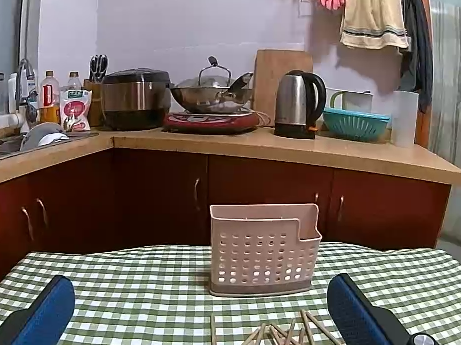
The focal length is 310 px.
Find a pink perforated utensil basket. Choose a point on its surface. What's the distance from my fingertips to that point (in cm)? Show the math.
Where the fingertips would meet: pixel (201, 272), depth ≈ 13.1 cm
Pink perforated utensil basket: pixel (264, 245), depth ≈ 46.4 cm
Forward = object depth − fingertip depth = 46.4 − 13.1 = 33.3 cm
Right of the fingertips ≈ 9.6 cm
Down from the fingertips ≈ 4.6 cm
Straight-line distance = √(forward² + right² + down²) = √(33.3² + 9.6² + 4.6²) = 35.0 cm
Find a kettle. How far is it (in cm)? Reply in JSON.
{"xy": [302, 90], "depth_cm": 93.8}
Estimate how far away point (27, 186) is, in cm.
70.0
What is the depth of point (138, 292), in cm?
50.2
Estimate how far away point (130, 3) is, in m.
1.43
